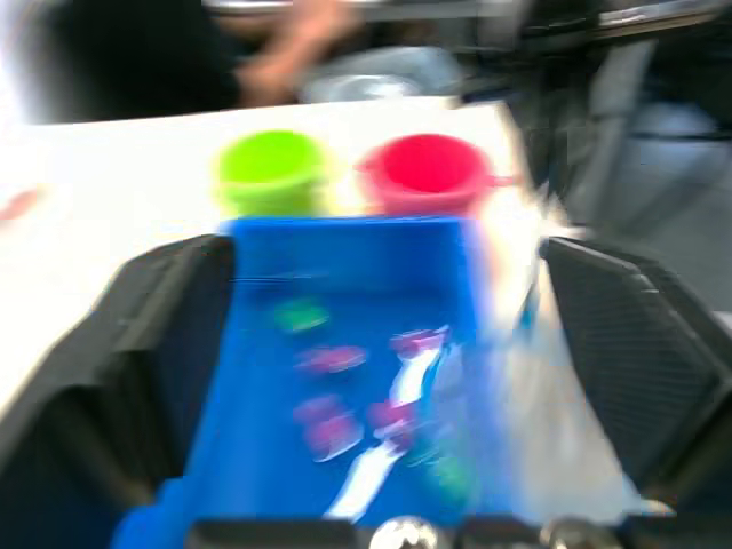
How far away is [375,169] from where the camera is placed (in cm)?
39.7

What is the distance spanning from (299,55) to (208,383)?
1.007 metres

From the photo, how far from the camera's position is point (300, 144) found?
431mm

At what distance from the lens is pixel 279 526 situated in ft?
0.166

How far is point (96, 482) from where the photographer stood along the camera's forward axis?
0.203ft

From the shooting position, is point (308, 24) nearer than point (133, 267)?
No

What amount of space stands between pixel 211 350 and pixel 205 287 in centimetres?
1.2

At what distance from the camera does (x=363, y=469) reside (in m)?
0.264

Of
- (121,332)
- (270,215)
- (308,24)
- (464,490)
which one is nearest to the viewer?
(121,332)

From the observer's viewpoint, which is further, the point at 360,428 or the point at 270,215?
the point at 270,215

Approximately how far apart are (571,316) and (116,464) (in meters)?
0.083

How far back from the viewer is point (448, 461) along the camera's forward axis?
0.257 meters

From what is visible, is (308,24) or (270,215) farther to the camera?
(308,24)

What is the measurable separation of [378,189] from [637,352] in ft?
1.052

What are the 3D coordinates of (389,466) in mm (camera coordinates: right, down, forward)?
(15, 115, 263)

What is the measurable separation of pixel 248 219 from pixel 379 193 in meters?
0.108

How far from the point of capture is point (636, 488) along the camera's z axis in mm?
69

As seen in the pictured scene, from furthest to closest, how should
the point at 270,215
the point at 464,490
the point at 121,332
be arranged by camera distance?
the point at 270,215
the point at 464,490
the point at 121,332

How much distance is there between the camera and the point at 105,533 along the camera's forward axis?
64 mm

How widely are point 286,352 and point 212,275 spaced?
0.850 feet

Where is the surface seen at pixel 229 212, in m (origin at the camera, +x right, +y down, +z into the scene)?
(-0.116, -0.052, 0.386)

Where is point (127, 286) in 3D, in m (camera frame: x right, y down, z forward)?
(-0.035, 0.002, 0.066)

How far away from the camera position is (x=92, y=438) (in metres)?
0.060
